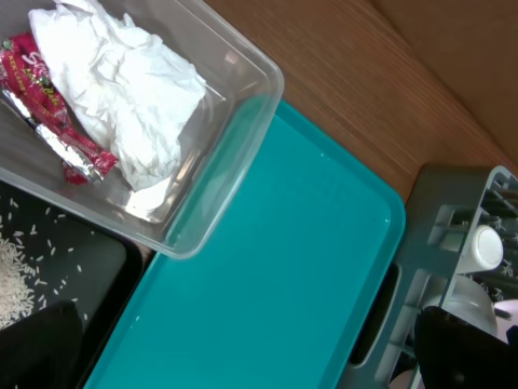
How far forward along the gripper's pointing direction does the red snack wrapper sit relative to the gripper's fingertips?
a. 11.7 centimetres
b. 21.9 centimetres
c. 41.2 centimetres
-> b
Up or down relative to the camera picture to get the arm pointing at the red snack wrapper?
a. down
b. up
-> b
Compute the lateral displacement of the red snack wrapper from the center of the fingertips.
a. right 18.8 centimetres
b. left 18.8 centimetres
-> b
